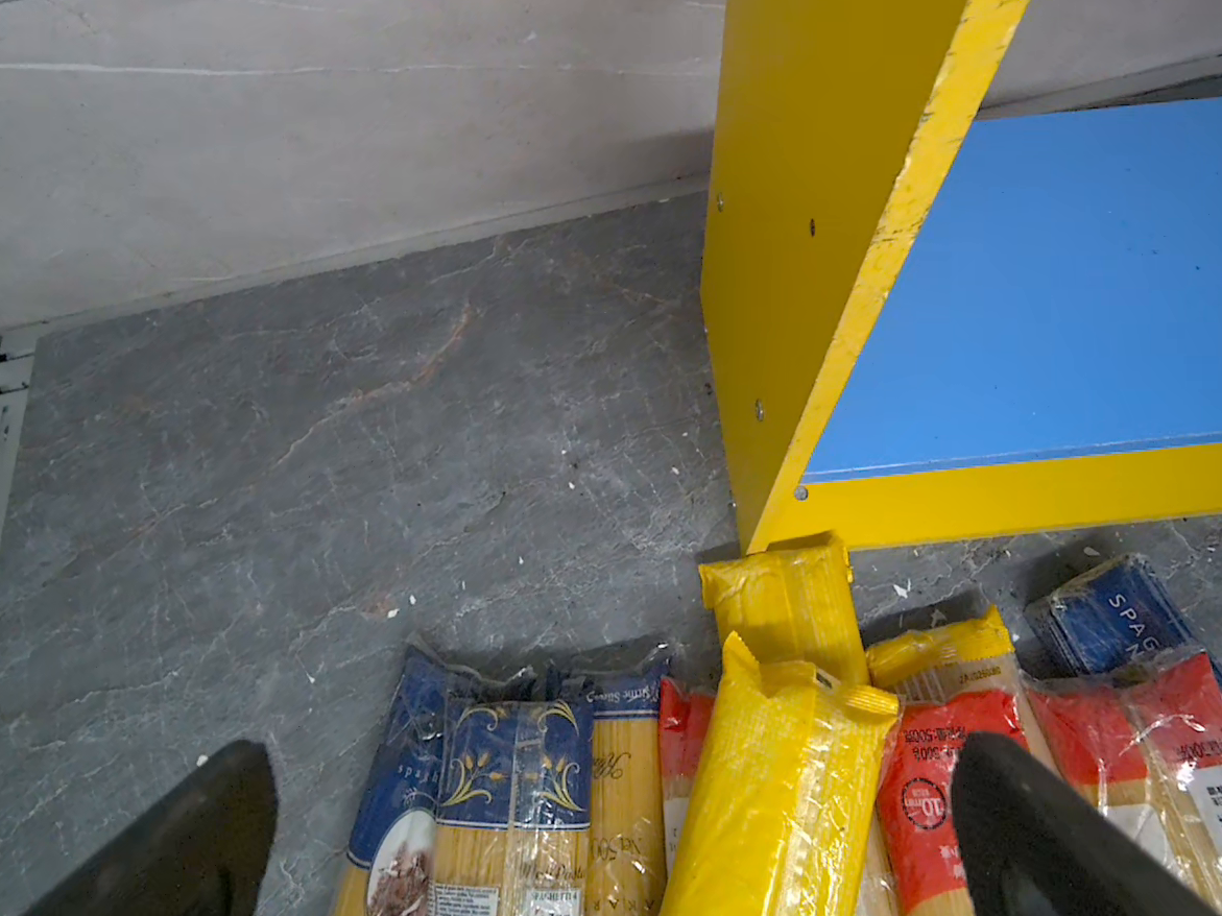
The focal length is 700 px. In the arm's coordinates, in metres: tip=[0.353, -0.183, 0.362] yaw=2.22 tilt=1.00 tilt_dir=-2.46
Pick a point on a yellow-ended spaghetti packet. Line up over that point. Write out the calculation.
Yellow-ended spaghetti packet: at (773, 842)
Spot straight below the gripper: (638, 812)
Gap right in the picture ≈ 0.062 m
Gap up in the picture ≈ -0.012 m
Picture right, in the arm's axes = (cos(yaw), sin(yaw)) = (cos(2.22), sin(2.22)) = (-0.605, 0.797)
Picture up, in the arm's axes = (-sin(yaw), cos(yaw)) = (-0.797, -0.605)
Move = gap right × picture right + gap up × picture up = 0.062 × (-0.605, 0.797) + (-0.012) × (-0.797, -0.605) = (-0.028, 0.057) m
Goal = tip + move = (0.353, -0.183) + (-0.028, 0.057) = (0.325, -0.126) m
Distance to move = √((-0.028)² + 0.057²) = 0.064 m
Lined up already (within 0.02 m)? 0.064 ≥ 0.02, so no
